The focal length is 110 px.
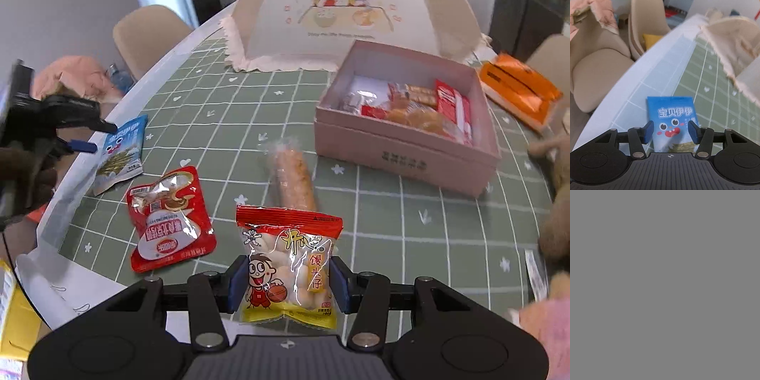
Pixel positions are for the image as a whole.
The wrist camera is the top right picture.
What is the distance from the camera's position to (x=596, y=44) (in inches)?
26.09

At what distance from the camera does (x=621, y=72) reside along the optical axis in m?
0.660

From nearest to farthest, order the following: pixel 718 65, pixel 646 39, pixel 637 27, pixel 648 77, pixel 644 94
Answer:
pixel 644 94 → pixel 648 77 → pixel 718 65 → pixel 637 27 → pixel 646 39

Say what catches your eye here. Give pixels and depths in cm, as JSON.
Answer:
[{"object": "blue seaweed snack packet", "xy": [673, 120], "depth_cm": 18.0}]

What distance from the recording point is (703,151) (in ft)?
0.202

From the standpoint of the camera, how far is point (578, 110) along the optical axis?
2.556ft

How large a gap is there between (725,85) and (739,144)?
0.269m

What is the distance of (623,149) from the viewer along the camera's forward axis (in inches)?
5.63

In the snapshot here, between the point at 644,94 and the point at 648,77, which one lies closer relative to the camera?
the point at 644,94

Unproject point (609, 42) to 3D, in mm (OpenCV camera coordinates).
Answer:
(-424, -399, 683)

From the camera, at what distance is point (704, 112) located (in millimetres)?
221

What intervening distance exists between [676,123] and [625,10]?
2332 mm

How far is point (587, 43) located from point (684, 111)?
2.732ft

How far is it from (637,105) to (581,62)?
0.767 metres

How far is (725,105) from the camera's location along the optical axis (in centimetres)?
24.7

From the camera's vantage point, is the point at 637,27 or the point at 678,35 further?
the point at 637,27

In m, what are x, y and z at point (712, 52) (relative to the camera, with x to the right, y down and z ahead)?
(0.185, -0.168, 0.377)

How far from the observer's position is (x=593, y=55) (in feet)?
2.209
